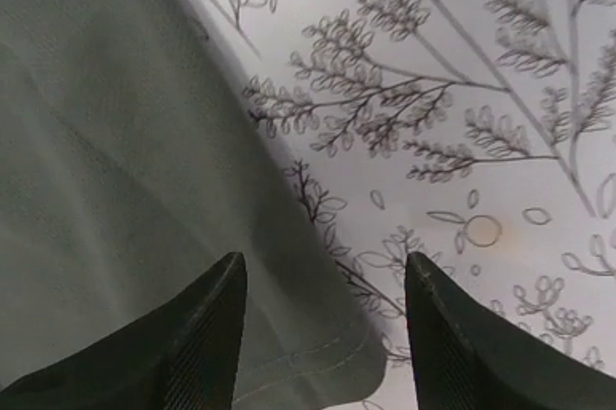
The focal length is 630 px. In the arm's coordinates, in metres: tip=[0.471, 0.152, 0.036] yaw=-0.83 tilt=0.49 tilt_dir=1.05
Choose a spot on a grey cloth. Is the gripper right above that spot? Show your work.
Grey cloth: at (39, 153)
Going straight down, the gripper lands at: (335, 228)
Offset right in the image ≈ -0.081 m
Offset up in the image ≈ 0.017 m
Image right, in the arm's axes = (cos(yaw), sin(yaw)) = (cos(-0.83), sin(-0.83)) = (0.675, -0.738)
Image up, in the arm's axes = (-sin(yaw), cos(yaw)) = (0.738, 0.675)
Move = offset right × image right + offset up × image up = -0.081 × (0.675, -0.738) + 0.017 × (0.738, 0.675) = (-0.042, 0.071) m
Target = tip + move = (0.471, 0.152) + (-0.042, 0.071) = (0.429, 0.223) m
Length of the move = √((-0.042)² + 0.071²) = 0.082 m
Lined up (within 0.02 m)? 0.082 ≥ 0.02, so no
